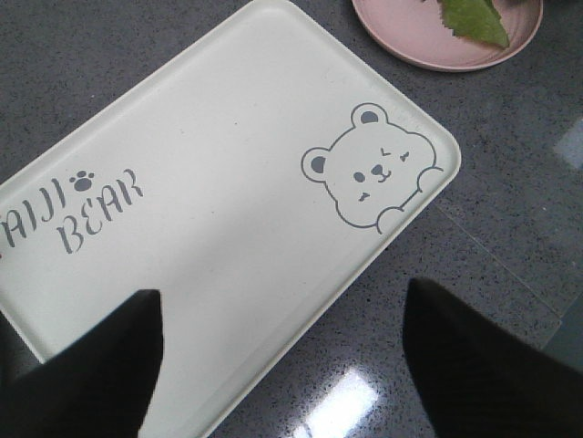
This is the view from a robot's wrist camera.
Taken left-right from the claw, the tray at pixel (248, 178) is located 0.025 meters left.
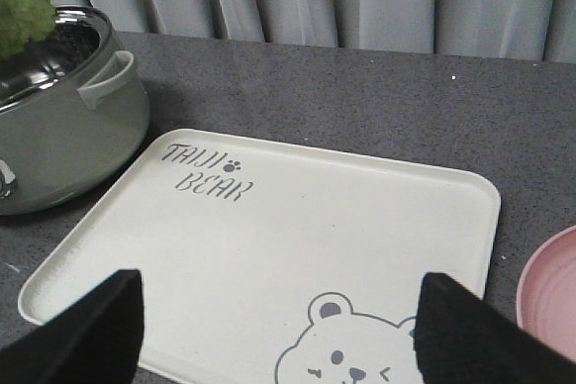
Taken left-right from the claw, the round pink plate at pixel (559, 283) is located 0.205 meters right.
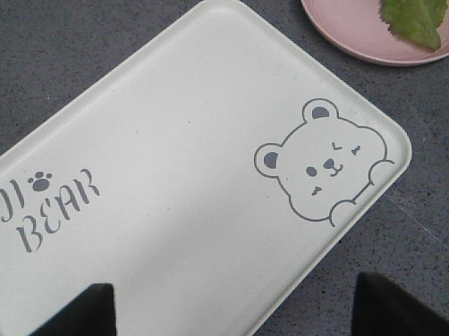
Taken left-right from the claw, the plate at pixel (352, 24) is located 0.132 meters right.
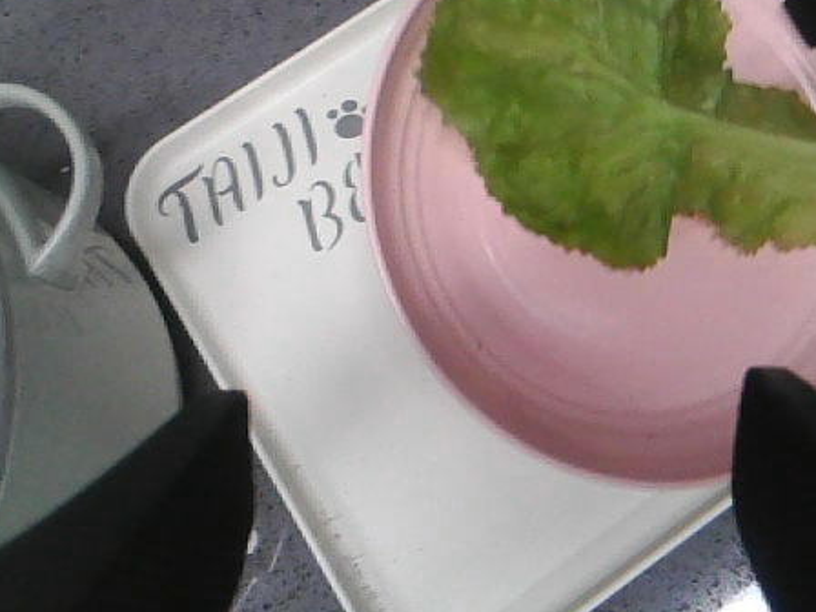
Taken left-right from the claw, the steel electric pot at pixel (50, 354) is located 0.132 meters left.
